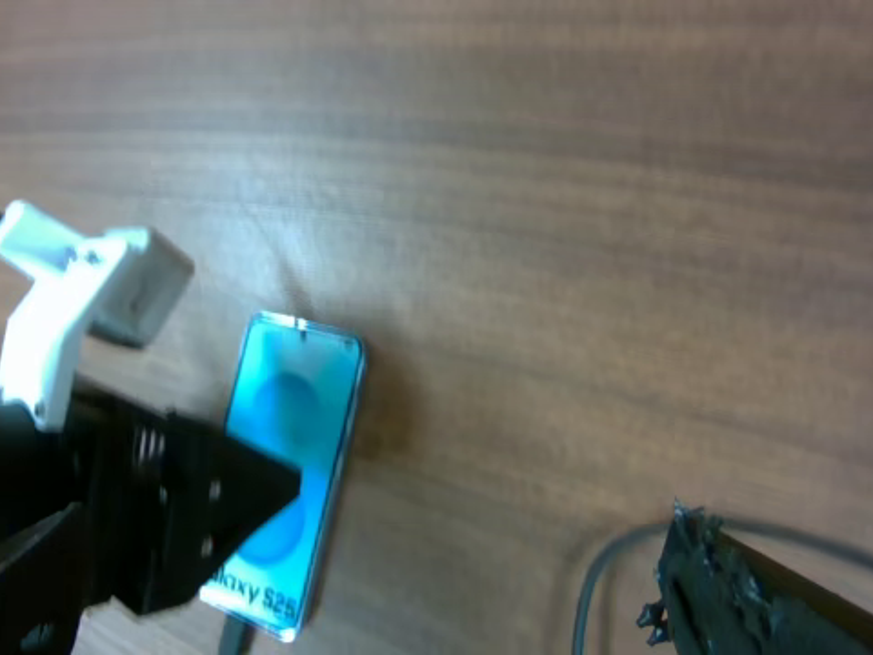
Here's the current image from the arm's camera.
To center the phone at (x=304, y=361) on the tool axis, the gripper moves 37mm left and 65mm down.
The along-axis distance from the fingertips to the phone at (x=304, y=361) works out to 185mm.
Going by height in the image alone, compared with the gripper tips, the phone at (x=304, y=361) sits higher.
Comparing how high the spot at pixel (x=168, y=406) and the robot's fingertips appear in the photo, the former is higher.
